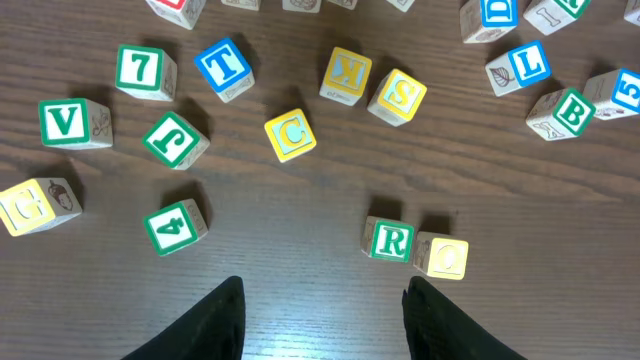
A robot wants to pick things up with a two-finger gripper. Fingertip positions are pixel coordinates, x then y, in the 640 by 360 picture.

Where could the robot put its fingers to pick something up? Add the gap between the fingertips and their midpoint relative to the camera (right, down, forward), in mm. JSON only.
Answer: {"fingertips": [[36, 129], [134, 128]], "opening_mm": 68, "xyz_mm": [-174, -38, 238]}

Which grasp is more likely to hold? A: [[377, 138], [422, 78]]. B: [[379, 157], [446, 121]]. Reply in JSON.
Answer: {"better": "A", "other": "misses"}

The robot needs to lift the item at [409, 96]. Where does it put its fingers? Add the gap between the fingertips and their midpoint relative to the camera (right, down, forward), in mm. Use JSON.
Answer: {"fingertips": [[380, 137], [413, 73]], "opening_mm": 60, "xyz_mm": [61, -61, 265]}

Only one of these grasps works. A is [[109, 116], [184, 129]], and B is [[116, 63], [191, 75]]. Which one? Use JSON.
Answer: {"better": "B", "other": "misses"}

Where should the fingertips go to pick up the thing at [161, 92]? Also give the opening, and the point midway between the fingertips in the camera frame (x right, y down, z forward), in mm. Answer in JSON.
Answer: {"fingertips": [[110, 70], [194, 85]], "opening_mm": 61, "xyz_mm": [-127, -77, 243]}

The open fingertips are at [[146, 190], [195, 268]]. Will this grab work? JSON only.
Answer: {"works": true}

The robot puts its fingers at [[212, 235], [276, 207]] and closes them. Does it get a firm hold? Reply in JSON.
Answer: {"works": false, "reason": "finger_hits_object"}

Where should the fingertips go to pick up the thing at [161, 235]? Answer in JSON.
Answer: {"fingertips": [[147, 238], [214, 210]]}

